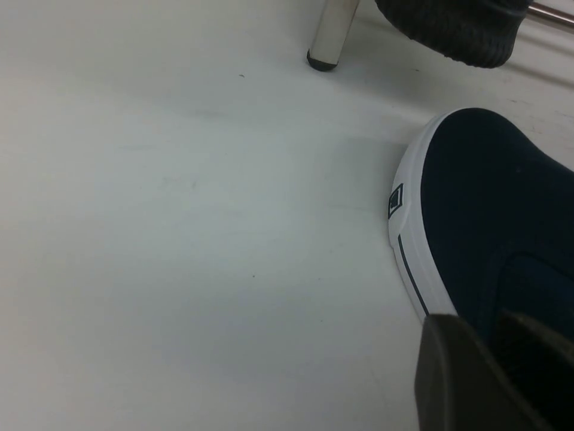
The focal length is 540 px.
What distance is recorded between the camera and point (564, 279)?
0.21 m

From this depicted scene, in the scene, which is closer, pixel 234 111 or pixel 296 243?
pixel 296 243

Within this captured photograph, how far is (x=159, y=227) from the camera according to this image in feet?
0.83

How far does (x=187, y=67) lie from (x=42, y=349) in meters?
0.20

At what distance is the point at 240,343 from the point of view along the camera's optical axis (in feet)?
0.74

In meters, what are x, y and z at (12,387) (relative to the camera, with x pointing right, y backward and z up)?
(-0.098, -0.191, -0.062)

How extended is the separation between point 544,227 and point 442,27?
0.384 feet

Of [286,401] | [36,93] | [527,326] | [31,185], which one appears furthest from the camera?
[36,93]

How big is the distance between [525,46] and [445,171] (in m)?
0.29

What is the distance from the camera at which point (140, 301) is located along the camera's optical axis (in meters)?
0.23

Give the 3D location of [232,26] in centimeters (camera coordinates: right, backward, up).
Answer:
(-3.9, -39.0, 13.6)

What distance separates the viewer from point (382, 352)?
0.24 metres

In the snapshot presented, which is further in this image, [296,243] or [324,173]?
[324,173]

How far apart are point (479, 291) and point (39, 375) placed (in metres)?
0.18

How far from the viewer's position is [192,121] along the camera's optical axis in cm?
31.1

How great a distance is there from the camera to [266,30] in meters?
0.40

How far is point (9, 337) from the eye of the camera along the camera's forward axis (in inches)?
7.94

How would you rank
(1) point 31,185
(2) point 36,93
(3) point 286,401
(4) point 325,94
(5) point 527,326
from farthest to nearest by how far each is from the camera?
(4) point 325,94
(2) point 36,93
(1) point 31,185
(3) point 286,401
(5) point 527,326

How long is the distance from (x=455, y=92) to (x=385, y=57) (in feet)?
0.19

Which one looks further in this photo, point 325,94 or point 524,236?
point 325,94

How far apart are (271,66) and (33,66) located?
0.15m

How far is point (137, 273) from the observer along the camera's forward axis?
234 mm

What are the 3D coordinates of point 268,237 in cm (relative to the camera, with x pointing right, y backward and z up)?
(-0.9, -26.8, -1.1)
